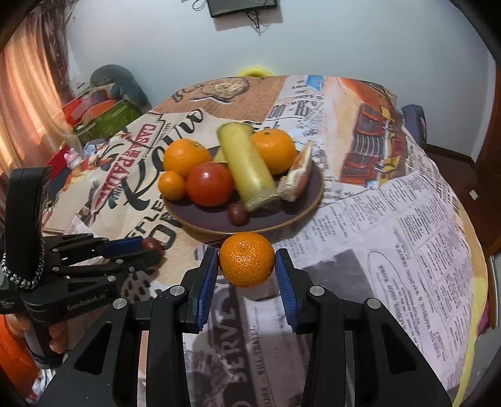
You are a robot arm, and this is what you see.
Edge to edge, how wide is the red tomato at column 209, row 182? No need to be exact.
5 cm

Guess how far the dark plate is from the lens. No need to be exact.
19 cm

How far does the camera sit from the printed newspaper-style cloth? No need to be exact.
15 cm

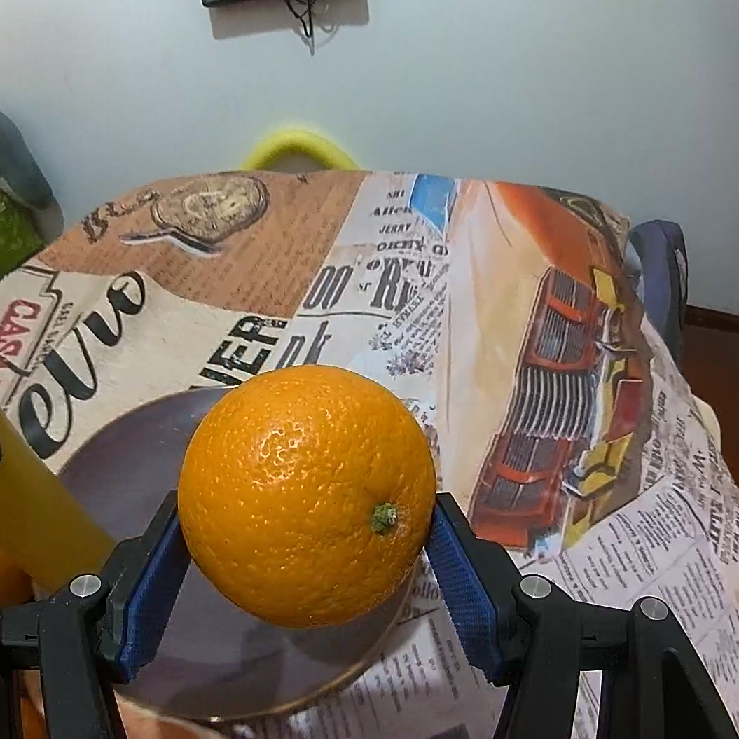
Edge to edge, how wide is the orange at column 305, row 479? No need to be exact.
6 cm

Guess how far the newspaper-print cloth is from the lens. No need to be exact.
29 cm

How far does the camera sit from the plate? No need to be exact.
15 cm

